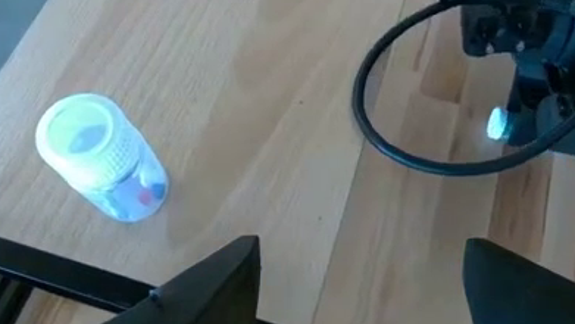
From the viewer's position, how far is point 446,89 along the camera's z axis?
42.4 centimetres

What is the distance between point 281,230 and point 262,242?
0.034 ft

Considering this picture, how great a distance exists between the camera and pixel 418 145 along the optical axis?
403mm

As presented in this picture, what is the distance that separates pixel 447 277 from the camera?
35.7 centimetres

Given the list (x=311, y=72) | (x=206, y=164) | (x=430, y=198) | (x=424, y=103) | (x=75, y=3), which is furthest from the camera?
(x=424, y=103)

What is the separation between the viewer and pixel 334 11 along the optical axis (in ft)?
0.906

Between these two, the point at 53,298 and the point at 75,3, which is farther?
the point at 53,298

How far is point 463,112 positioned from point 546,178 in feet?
0.294

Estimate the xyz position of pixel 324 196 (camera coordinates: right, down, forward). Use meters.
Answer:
(0.018, 0.017, 0.230)

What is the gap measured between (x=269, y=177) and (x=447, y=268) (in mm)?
197

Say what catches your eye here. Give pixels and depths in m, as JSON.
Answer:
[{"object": "white-capped bottle", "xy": [97, 158], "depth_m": 0.170}]

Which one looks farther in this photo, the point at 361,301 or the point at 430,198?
the point at 430,198

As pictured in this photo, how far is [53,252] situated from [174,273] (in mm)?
55

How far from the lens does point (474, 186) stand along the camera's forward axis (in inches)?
15.19

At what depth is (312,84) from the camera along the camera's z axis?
0.256m

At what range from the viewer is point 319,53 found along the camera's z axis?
0.867 feet

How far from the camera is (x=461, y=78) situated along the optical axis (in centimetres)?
42.8

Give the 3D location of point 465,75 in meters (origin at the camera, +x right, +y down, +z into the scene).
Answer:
(0.165, -0.079, 0.429)
